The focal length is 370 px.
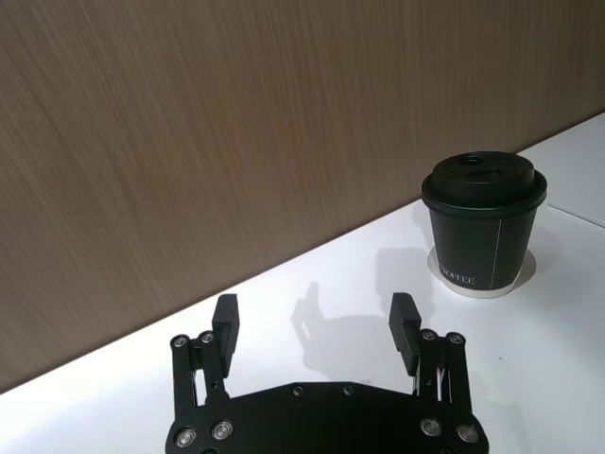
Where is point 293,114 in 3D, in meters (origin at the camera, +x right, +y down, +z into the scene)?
(-0.008, -0.112, 0.367)

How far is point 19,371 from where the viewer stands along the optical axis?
33.4 centimetres

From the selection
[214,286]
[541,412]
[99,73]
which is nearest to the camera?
[541,412]

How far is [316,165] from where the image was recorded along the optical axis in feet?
1.313

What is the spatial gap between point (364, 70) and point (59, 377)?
415 mm

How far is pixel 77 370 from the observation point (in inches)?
13.22

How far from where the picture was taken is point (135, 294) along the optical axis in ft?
1.179

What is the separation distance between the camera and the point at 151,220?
34.1 cm

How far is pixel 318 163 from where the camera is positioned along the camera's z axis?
400mm

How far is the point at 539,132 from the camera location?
55.8 cm

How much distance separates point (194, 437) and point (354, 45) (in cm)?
36.8

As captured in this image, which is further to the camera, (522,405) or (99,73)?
(99,73)

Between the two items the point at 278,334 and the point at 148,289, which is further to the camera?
the point at 148,289

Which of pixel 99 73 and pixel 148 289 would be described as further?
pixel 148 289

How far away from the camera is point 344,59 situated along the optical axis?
0.370 meters

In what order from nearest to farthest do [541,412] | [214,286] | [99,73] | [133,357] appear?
1. [541,412]
2. [99,73]
3. [133,357]
4. [214,286]

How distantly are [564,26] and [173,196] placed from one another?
0.553 m

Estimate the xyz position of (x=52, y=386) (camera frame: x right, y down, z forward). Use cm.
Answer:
(-22.0, 13.9, 32.5)

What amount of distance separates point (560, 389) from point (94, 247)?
370mm

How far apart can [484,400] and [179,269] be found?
0.929 ft

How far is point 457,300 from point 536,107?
0.380 metres

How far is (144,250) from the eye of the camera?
1.140 feet

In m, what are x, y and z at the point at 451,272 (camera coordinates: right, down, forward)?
(0.127, 0.037, 0.314)
